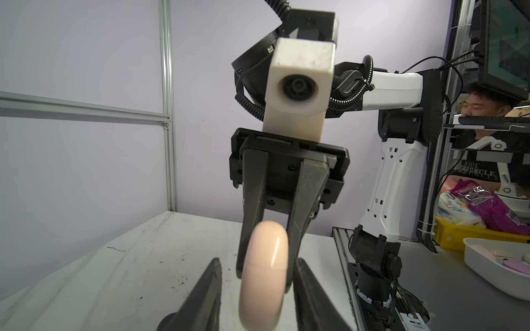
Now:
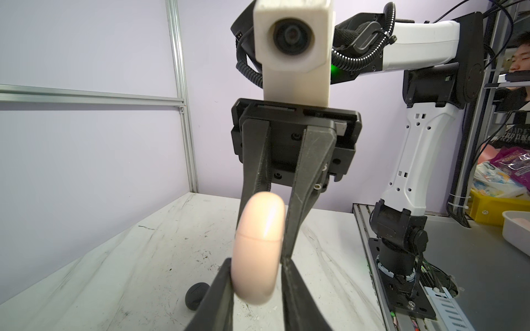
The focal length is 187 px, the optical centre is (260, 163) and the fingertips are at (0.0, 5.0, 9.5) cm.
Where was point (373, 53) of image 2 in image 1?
[355, 97]
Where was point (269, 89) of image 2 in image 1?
[269, 123]
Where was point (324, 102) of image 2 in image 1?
[317, 138]
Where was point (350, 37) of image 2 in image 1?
[337, 82]
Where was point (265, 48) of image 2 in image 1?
[275, 93]
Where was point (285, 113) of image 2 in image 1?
[282, 145]
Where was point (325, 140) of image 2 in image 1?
[320, 173]
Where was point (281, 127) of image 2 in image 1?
[279, 157]
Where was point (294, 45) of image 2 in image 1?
[299, 94]
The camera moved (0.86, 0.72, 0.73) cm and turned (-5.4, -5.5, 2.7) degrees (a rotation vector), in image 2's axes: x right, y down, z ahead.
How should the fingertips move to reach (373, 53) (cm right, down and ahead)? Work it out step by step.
Match in image 1: (355, 97)
Lens distortion: small, but non-square pixels can throw off triangulation
Depth ≈ 19.8 cm
Right of the camera ≈ 12.0 cm
Down from the camera ≈ -10.9 cm
From the fingertips = (right, down, depth) − fingertips = (12.0, -10.9, 19.8) − (0.0, 5.0, 9.5) = (12.0, -15.9, 10.3) cm
Between the fingers? no
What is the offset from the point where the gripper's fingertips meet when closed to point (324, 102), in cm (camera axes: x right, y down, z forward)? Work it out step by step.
Match in image 1: (317, 138)
Lens distortion: small, but non-square pixels can throw off triangulation
Depth ≈ 14.3 cm
Right of the camera ≈ 4.9 cm
Down from the camera ≈ -4.4 cm
From the fingertips = (right, down, depth) − fingertips = (4.9, -4.4, 14.3) − (0.0, 5.0, 9.5) = (4.9, -9.4, 4.8) cm
Between the fingers? no
